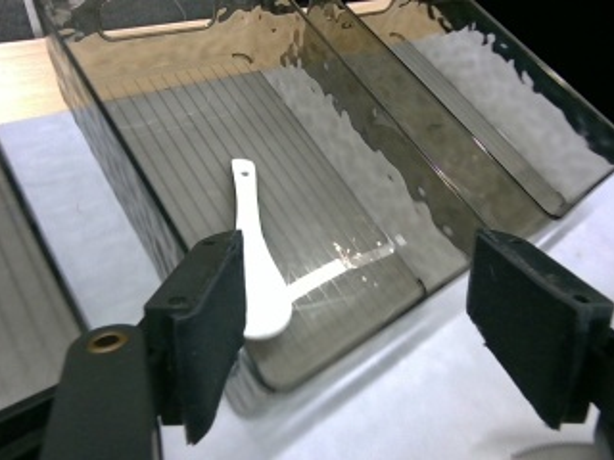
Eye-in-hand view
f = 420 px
1. Depth estimate for the spoon at (256, 261), please. In cm, please. Reply in plain English.
It's roughly 24.8 cm from the lens.
2. depth from camera for the spot at (213, 296)
In cm, please. Reply in plain English.
8.0 cm.
3. Work out how far the spot at (346, 309) is from the camera's viewpoint. In cm, please. Reply in plain English.
26.3 cm.
4. how far between the spoon at (256, 261) and the spot at (534, 273)
In cm, please. Reply in plain English.
Somewhere around 18.7 cm.
5. Not the pixel distance, the real one: how far is the spot at (607, 276) from the spot at (344, 363), in cm? Reply in plain English.
The distance is about 26.3 cm.
6. Quick one: depth of the spot at (434, 221), in cm? Reply in plain English.
About 25.8 cm.
7. Which one's further back, the spot at (607, 276) or the spot at (534, 273)? Reply in plain English.
The spot at (607, 276), I'd say.
